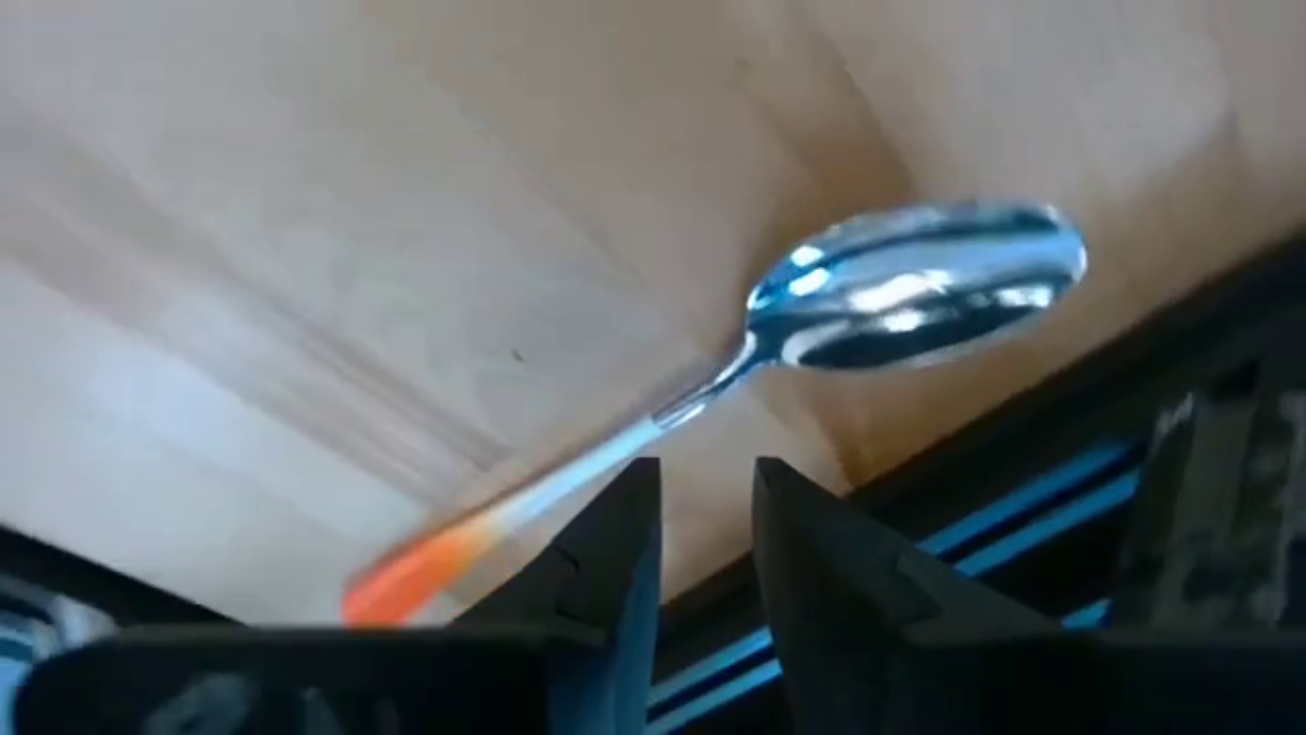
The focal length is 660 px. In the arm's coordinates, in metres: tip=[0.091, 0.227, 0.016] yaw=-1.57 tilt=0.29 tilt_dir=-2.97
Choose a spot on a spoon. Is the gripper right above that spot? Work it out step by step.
Spoon: at (919, 282)
Going straight down, the gripper lands at: (698, 379)
Gap right in the picture ≈ 0.033 m
Gap up in the picture ≈ 0.028 m
Picture right, in the arm's axes = (cos(yaw), sin(yaw)) = (cos(-1.57), sin(-1.57)) = (0.001, -1.000)
Picture up, in the arm's axes = (-sin(yaw), cos(yaw)) = (1.000, 0.001)
Move = gap right × picture right + gap up × picture up = 0.033 × (0.001, -1.000) + 0.028 × (1.000, 0.001) = (0.028, -0.033) m
New position = tip + move = (0.091, 0.227) + (0.028, -0.033) = (0.119, 0.194) m
Distance to move = √(0.028² + (-0.033)²) = 0.043 m
Lined up (within 0.02 m)? 0.043 ≥ 0.02, so no
